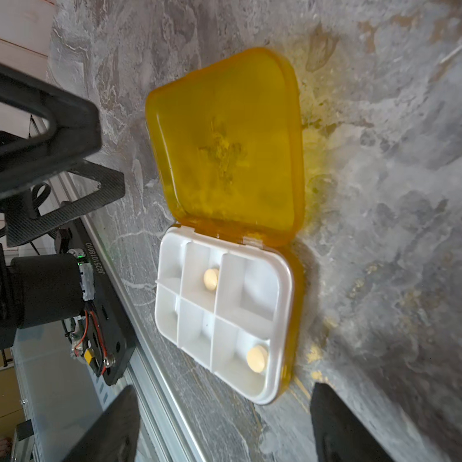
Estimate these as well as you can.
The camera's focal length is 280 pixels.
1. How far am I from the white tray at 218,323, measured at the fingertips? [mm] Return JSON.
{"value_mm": 42}
